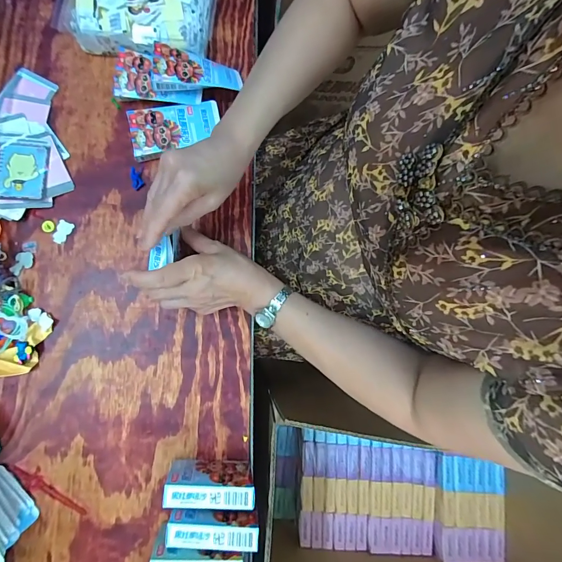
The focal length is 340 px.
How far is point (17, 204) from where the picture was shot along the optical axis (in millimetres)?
410

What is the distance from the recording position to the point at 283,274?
0.49 meters

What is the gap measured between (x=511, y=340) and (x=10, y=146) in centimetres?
57.2

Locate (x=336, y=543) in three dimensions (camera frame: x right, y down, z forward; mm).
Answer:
(106, 531, 763)

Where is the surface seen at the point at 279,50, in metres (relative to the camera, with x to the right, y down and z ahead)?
(-0.003, -0.231, 0.326)

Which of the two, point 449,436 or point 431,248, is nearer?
point 431,248

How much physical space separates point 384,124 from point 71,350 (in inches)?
16.69

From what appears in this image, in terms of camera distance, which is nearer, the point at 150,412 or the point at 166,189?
the point at 166,189

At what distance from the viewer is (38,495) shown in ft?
1.29

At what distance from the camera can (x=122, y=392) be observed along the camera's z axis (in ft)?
1.37

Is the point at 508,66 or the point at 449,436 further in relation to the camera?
the point at 449,436

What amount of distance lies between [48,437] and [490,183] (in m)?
0.51

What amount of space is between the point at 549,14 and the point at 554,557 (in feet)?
3.14

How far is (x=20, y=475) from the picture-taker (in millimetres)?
394

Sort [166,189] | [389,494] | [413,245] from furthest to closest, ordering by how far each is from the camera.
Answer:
[389,494], [166,189], [413,245]

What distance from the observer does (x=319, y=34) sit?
0.32 metres

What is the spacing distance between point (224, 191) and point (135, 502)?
1.237 feet

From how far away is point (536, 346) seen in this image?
20.0 cm

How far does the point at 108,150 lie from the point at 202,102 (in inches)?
5.83

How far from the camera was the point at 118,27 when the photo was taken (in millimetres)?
420

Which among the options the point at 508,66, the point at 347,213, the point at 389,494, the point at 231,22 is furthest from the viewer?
the point at 389,494

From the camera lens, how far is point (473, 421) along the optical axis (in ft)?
1.01

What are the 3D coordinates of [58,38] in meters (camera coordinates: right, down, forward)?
(-0.331, -0.360, 0.448)
